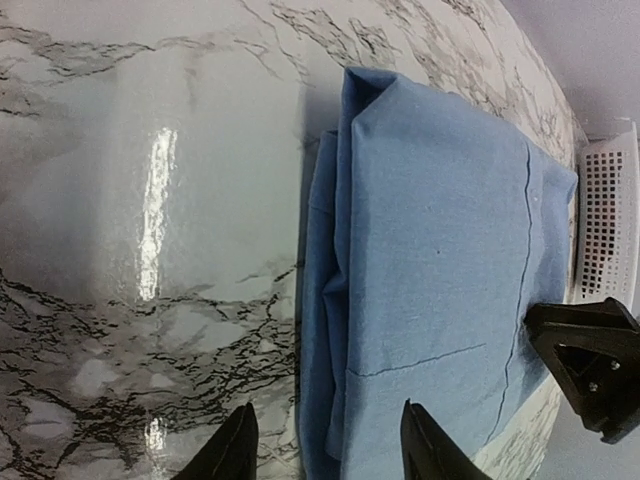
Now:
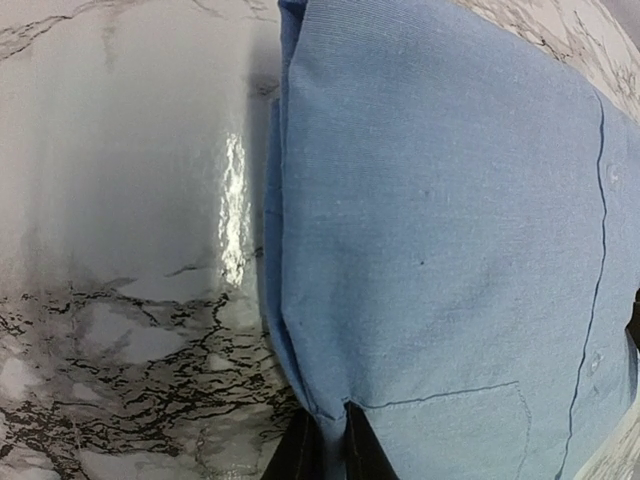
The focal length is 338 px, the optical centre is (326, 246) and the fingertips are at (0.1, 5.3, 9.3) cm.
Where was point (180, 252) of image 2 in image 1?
[247, 264]
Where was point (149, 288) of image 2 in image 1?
[223, 292]
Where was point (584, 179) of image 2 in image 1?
[517, 201]
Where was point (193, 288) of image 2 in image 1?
[255, 291]
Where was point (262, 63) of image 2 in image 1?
[306, 121]
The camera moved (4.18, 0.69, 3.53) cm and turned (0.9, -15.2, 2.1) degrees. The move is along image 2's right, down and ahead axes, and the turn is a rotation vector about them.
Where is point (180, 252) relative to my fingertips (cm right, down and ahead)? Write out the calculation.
In image 1: (247, 264)
Lens distortion: small
Corrected for the turn = (247, 264) rotated by (-0.9, 15.2, -2.1) degrees = (339, 270)
Parallax in x = 339 - 180 = 159 px
Pixels from centre = 339 - 326 = 13 px
Depth = (focal length * move right - pixels from centre * move ahead) / parallax = (338 * 4.18 - 13 * 3.53) / 159 = (1412.84 - 45.89) / 159 = 1366.95 / 159 = 8.6 cm
Right of the camera ~ -3.9 cm
Down from the camera ~ 0.2 cm
Offset = (right, down, depth) - fingertips = (-3.9, 0.2, 8.6) - (0.1, 5.3, 9.3) = (-4.0, -5.1, -0.7) cm
Between the fingers? no
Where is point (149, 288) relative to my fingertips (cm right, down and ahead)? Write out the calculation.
In image 1: (223, 292)
Lens distortion: too large to triangulate
Depth by eye ~ 7.9 cm
Right of the camera ~ -4.6 cm
Down from the camera ~ 1.1 cm
Offset = (right, down, depth) - fingertips = (-4.6, 1.1, 7.9) - (0.1, 5.3, 9.3) = (-4.7, -4.2, -1.4) cm
Between the fingers? no
